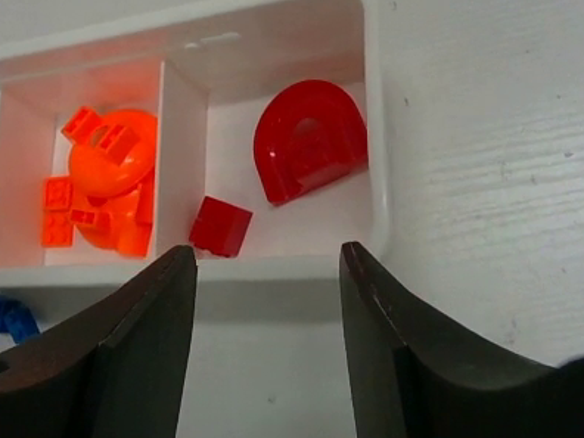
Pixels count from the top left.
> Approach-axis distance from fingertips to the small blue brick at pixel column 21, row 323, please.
4.2 centimeters
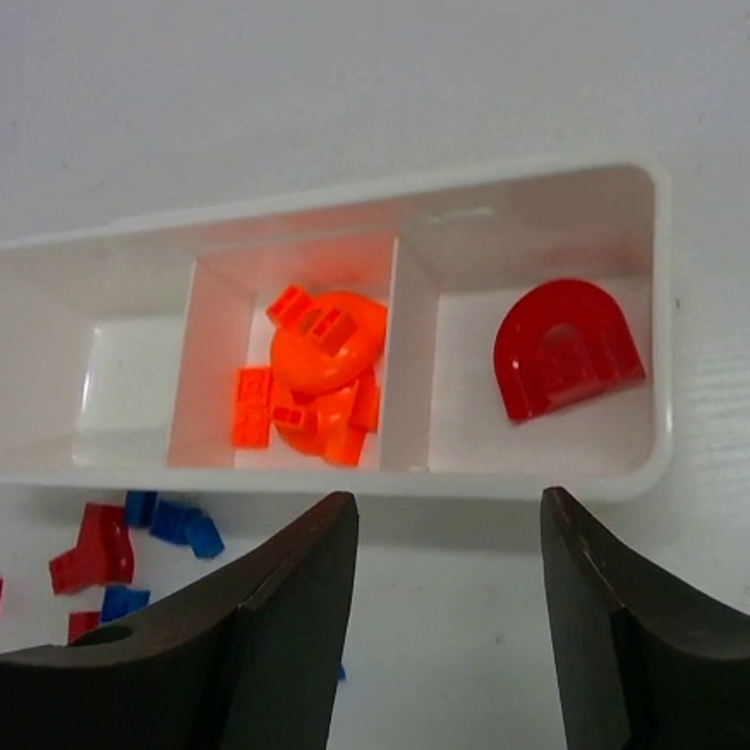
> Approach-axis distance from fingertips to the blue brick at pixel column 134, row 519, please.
7.1 centimeters
